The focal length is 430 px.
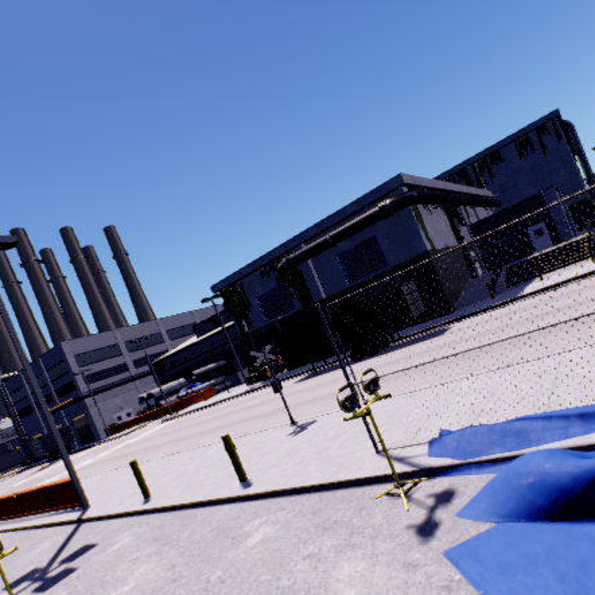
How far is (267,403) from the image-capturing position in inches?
1007

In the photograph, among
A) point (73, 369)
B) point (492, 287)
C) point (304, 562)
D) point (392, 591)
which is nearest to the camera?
point (392, 591)

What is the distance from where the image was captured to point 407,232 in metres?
31.8

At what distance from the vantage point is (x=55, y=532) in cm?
1387

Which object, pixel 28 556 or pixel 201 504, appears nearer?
pixel 201 504

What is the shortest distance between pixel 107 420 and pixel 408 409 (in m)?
64.2

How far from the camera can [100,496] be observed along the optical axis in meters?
16.2

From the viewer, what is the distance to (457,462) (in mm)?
6157

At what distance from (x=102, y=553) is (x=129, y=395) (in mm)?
63456

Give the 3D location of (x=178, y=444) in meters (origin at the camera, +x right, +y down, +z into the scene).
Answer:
(-6.45, 8.13, 23.54)

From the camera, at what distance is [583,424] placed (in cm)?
545

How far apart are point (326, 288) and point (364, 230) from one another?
6.05 metres

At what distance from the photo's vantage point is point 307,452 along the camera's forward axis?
399 inches

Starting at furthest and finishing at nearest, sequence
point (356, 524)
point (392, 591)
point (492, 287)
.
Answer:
point (492, 287), point (356, 524), point (392, 591)

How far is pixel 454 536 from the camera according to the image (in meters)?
4.62

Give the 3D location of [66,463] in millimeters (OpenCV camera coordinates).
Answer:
(-7831, 5728, 14954)

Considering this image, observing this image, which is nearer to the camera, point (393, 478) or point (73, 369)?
point (393, 478)

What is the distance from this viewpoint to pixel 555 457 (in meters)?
4.32

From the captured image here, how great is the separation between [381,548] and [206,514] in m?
5.40

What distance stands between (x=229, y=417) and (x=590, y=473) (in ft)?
78.4

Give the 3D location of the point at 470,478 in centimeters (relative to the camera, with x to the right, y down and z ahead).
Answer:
(248, 260, 579)

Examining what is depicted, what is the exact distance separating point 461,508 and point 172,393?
58.9 meters

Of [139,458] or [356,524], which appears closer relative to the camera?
[356,524]
